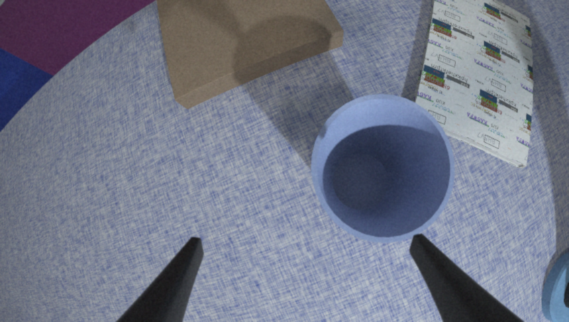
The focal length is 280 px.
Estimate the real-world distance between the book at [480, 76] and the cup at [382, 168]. 15.2 cm
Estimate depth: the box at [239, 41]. 25.8 cm
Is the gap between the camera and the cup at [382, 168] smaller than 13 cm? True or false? False
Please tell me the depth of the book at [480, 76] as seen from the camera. 23.4 cm
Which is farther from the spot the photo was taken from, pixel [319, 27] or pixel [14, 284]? Pixel [14, 284]
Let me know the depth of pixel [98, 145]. 30.1 cm
